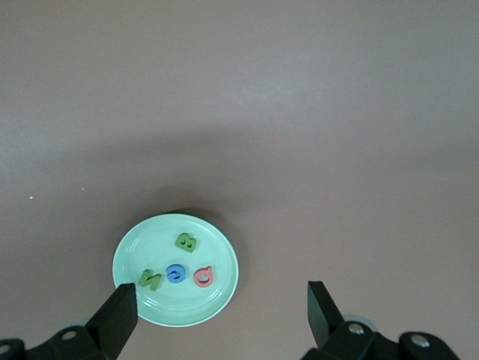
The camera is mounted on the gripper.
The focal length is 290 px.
the mint green plate near (183, 304) left-right relation to gripper = left
the mint green plate near (183, 304) offset above or below gripper aim (wrist camera) (inches; use signs: + is up) = -7.3
the mint green plate near (183, 304) approach depth from the fingertips (inches) = 12.2
